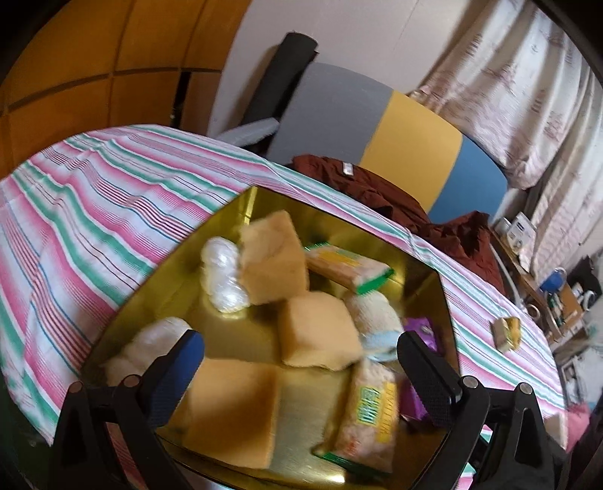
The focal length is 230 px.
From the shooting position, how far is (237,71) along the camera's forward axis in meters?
0.907

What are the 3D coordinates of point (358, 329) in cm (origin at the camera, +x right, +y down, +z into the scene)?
(5.1, 5.6, 18.8)

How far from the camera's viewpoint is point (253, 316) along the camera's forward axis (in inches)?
7.96

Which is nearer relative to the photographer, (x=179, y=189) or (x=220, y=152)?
(x=179, y=189)

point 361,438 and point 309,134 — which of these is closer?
point 361,438

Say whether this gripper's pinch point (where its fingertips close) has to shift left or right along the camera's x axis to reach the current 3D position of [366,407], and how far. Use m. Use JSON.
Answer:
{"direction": "right", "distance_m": 0.051}

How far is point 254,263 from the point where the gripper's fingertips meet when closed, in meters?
0.072

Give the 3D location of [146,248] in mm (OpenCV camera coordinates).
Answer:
(-165, -17, 211)

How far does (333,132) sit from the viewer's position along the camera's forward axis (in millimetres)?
822

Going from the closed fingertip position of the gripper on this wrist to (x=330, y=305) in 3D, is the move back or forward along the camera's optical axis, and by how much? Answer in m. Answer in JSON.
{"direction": "forward", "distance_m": 0.065}

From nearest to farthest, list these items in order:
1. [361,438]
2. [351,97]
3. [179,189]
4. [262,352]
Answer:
[361,438] → [262,352] → [179,189] → [351,97]

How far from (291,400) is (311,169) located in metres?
0.768

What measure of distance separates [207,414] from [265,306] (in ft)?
0.395

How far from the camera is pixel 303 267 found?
181 millimetres

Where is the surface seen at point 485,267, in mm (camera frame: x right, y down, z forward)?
(748, 13, 709)

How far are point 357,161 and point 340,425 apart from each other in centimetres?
92.3

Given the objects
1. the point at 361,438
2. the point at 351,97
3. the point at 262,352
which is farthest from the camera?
the point at 351,97

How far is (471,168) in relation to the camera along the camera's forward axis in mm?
771

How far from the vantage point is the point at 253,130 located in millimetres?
663

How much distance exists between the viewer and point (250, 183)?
36.4cm

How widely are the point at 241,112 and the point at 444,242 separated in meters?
1.198

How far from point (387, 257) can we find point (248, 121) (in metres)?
0.978

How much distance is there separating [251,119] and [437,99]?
91.3 centimetres

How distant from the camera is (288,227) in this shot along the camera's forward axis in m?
0.207

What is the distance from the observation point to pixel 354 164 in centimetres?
86.2

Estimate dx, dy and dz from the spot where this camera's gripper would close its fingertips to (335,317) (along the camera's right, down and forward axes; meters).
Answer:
(0.030, 0.010, 0.055)

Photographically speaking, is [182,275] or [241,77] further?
[241,77]
